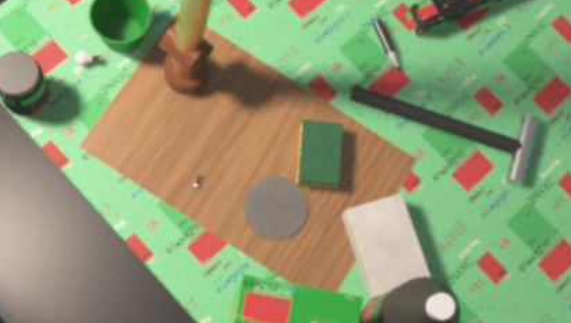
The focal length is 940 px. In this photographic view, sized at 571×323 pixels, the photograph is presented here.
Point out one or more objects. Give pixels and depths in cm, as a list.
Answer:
- cup [120,18]: 145.8 cm
- jar [20,84]: 131.9 cm
- bottle [410,318]: 112.9 cm
- hammer [461,128]: 144.7 cm

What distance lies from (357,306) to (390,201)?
257mm

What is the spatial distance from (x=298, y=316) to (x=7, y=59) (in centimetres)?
55.1

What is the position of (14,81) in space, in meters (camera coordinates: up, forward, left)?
(0.112, 1.319, 0.378)

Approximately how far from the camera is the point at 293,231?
1402 mm

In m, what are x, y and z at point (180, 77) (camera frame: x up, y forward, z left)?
(0.126, 1.410, 0.157)

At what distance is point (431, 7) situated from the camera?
1.471m

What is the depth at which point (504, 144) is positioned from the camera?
4.753ft

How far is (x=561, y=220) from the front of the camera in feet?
4.767

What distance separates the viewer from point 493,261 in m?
1.427

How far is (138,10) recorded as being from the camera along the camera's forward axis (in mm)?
1429

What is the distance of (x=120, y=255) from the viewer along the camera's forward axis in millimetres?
2018

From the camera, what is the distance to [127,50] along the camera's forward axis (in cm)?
143.0
